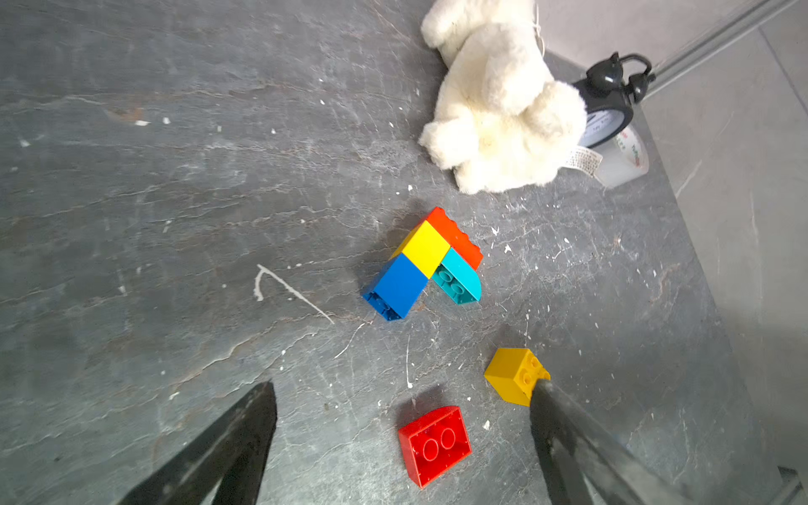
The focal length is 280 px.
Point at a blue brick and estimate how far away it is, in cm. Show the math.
Position in the image: (400, 283)
Endpoints: (378, 274), (414, 302)
Size in the image = sqrt((414 - 378)^2 + (302 - 274)^2) = 46 px
True size ≈ 3.5 cm
Depth = focal length * true size / size in the image = 280 * 3.5 / 46 = 21.3 cm
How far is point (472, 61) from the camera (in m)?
0.28
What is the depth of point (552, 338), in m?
0.32
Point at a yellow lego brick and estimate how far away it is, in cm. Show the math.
Position in the image: (514, 370)
Endpoints: (500, 394), (532, 353)
Size in the image = sqrt((532 - 500)^2 + (394 - 353)^2) = 52 px
True size ≈ 4.8 cm
Depth = focal length * true size / size in the image = 280 * 4.8 / 52 = 25.8 cm
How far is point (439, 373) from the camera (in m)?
0.25
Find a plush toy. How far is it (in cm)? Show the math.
Position in the image: (503, 132)
Endpoints: (438, 97), (580, 97)
Size in the image = 580 - 438 = 142 px
True size ≈ 13.2 cm
Depth = focal length * true size / size in the image = 280 * 13.2 / 142 = 26.0 cm
